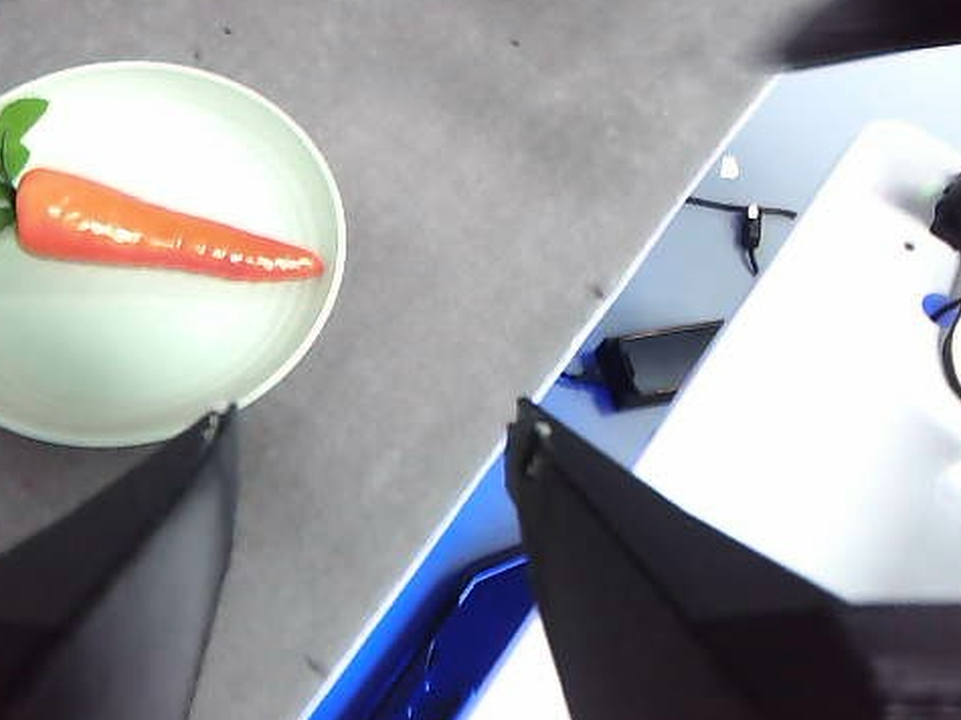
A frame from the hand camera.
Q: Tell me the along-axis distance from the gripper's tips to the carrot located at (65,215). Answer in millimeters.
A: 277
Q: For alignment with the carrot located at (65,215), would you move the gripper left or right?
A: left
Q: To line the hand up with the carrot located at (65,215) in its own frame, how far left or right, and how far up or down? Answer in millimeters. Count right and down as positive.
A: -139, 60
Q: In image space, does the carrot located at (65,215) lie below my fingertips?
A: no
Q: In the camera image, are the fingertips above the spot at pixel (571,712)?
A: yes
